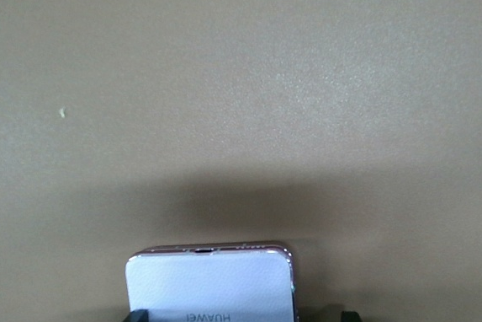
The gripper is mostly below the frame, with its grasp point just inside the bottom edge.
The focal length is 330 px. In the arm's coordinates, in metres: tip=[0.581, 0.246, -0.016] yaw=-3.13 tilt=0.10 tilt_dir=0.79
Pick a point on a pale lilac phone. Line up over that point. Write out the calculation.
Pale lilac phone: at (211, 313)
Spot straight below the gripper: (245, 318)
Error right in the image ≈ -0.012 m
Error up in the image ≈ 0.014 m
Image right, in the arm's axes = (cos(yaw), sin(yaw)) = (cos(-3.13), sin(-3.13)) = (-1.000, -0.012)
Image up, in the arm's axes = (-sin(yaw), cos(yaw)) = (0.012, -1.000)
Move = error right × image right + error up × image up = -0.012 × (-1.000, -0.012) + 0.014 × (0.012, -1.000) = (0.012, -0.014) m
Target = tip + move = (0.581, 0.246) + (0.012, -0.014) = (0.593, 0.232) m
Distance to move = √(0.012² + (-0.014)²) = 0.018 m
Already lined up (within 0.02 m)? 0.018 < 0.02, so yes
